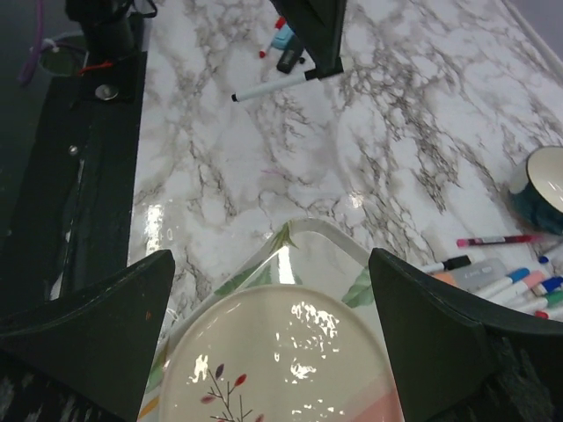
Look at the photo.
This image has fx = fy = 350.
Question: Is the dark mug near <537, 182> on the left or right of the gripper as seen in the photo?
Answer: Should be right.

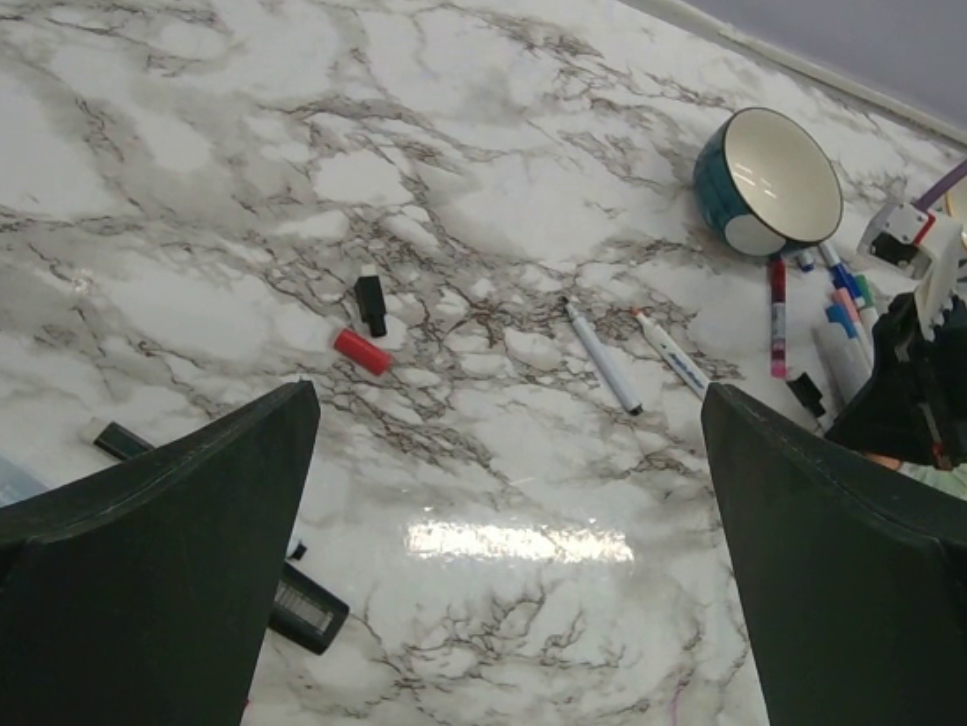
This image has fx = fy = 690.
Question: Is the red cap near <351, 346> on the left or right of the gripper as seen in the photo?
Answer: Should be left.

